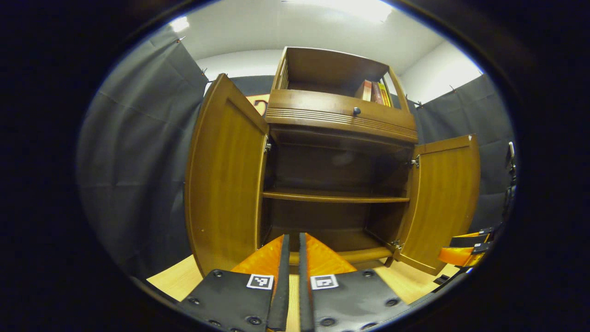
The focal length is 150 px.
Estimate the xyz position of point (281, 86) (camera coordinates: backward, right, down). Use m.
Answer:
(-0.625, -0.058, -0.457)

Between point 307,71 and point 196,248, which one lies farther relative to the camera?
point 307,71

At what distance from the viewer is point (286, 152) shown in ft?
2.65

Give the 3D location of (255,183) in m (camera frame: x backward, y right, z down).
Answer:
(-0.390, -0.103, 0.047)

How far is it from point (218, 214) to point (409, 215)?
0.60 m

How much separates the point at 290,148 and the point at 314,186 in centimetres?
27.6

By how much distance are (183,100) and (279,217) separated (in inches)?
43.08

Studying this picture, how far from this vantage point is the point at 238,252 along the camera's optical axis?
0.28 metres

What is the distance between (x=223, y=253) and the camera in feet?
0.69

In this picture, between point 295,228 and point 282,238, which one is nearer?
point 282,238

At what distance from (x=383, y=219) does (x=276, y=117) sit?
70.8 cm

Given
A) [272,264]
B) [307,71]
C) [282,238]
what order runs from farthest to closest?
[307,71] → [282,238] → [272,264]

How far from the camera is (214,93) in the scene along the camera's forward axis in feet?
0.52

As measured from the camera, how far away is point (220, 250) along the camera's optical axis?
203 mm

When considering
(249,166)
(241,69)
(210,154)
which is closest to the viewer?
(210,154)

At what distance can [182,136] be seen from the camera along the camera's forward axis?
77.2cm

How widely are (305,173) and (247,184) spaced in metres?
0.50

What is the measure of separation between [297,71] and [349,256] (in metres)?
1.15

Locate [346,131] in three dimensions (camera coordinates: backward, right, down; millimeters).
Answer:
(-435, 170, -134)

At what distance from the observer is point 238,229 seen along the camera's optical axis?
0.953 ft

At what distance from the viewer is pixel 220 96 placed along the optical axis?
0.568 ft

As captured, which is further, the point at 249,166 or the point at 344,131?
the point at 344,131

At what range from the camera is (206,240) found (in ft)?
0.55
